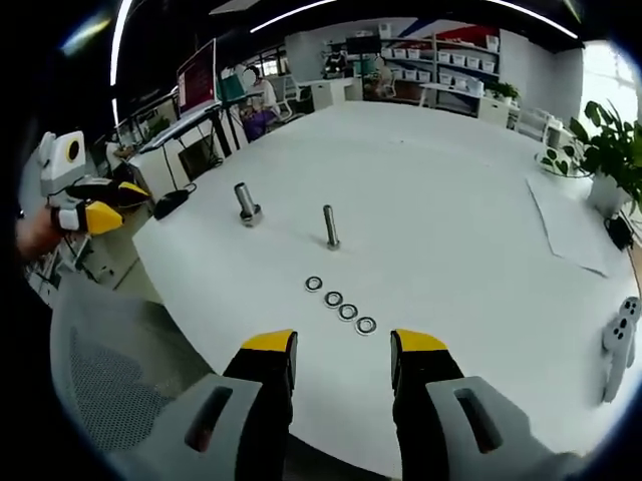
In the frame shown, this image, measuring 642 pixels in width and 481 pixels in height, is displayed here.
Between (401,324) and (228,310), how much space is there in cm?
19.1

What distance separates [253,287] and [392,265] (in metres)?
0.166

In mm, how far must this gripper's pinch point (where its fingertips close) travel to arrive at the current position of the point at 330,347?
70

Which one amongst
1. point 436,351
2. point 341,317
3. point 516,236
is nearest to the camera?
point 436,351

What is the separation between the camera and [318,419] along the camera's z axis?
0.130 metres

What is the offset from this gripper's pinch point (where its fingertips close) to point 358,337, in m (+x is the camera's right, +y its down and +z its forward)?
(0.009, 0.036, 0.055)

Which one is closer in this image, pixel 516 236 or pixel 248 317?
pixel 248 317

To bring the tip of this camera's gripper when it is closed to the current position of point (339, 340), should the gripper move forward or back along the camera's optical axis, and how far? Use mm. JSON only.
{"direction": "forward", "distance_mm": 55}

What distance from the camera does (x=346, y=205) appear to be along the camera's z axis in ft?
1.055

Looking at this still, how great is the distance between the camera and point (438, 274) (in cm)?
21.9

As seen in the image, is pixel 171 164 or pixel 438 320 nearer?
pixel 438 320

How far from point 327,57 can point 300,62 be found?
843mm

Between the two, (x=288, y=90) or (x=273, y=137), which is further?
(x=288, y=90)

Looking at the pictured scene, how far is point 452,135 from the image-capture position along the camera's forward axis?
1.748 feet

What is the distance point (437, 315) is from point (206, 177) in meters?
0.615

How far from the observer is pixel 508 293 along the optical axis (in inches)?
7.22

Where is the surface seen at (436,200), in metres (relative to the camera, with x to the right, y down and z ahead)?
(0.161, -0.062, 0.309)

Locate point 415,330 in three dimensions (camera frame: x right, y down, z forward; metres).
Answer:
(0.076, 0.087, 0.180)

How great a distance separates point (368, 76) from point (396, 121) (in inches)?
135.08

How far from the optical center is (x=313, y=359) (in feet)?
0.563

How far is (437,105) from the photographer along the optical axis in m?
3.744

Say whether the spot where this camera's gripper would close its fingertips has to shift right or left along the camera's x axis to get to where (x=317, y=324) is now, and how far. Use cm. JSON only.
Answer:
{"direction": "left", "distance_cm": 3.0}

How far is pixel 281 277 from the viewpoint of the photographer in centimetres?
24.1

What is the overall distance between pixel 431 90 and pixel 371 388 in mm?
5363

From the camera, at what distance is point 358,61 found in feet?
9.069

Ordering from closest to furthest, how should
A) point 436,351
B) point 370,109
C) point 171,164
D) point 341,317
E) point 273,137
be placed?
point 436,351 < point 341,317 < point 273,137 < point 370,109 < point 171,164

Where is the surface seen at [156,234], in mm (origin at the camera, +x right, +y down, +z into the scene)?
(-397, -10, 344)
